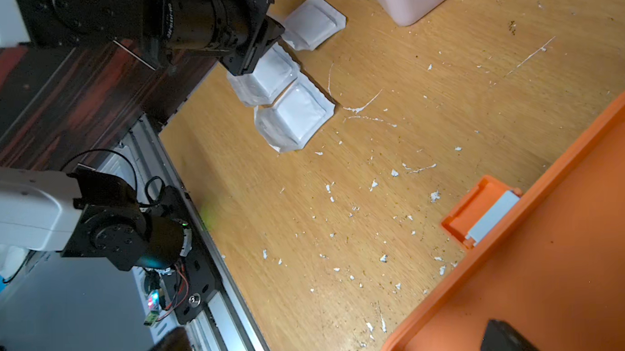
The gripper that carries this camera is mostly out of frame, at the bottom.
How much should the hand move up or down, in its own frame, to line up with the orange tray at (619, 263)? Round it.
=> down 2 centimetres
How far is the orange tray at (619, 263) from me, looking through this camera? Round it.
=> approximately 15 centimetres
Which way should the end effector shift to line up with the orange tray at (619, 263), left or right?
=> right
